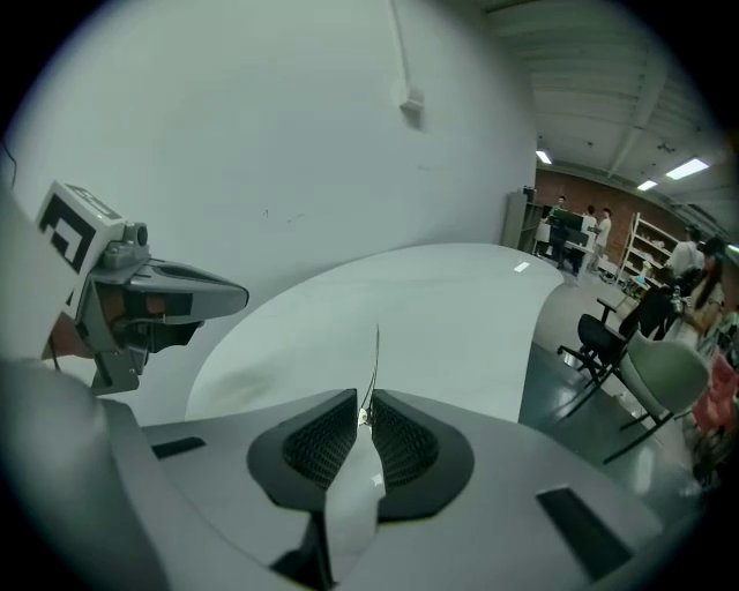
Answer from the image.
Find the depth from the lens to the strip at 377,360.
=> approximately 26.9 cm
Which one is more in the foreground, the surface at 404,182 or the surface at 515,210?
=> the surface at 404,182
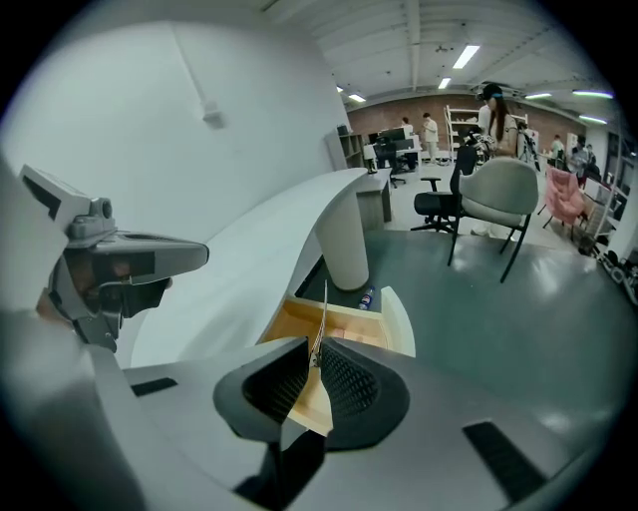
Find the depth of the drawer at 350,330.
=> approximately 33.4 cm
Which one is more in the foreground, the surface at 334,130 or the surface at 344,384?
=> the surface at 344,384
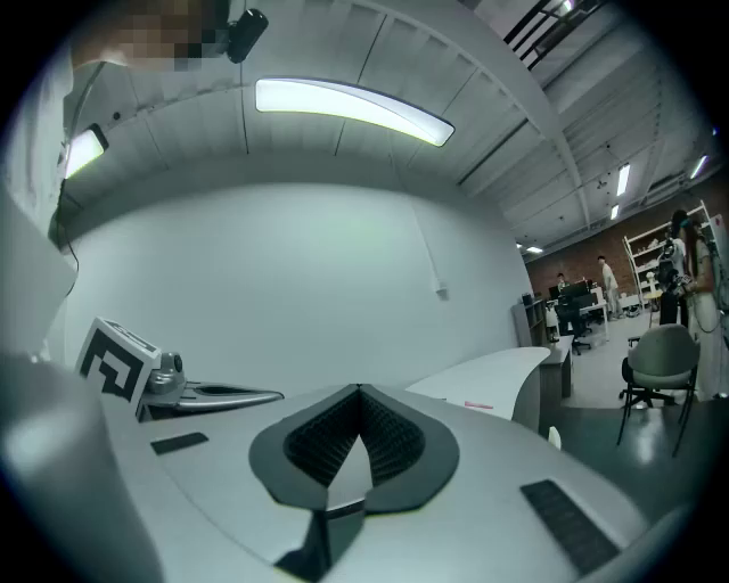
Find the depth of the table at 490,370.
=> approximately 79.9 cm
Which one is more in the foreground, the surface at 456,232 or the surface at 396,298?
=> the surface at 396,298
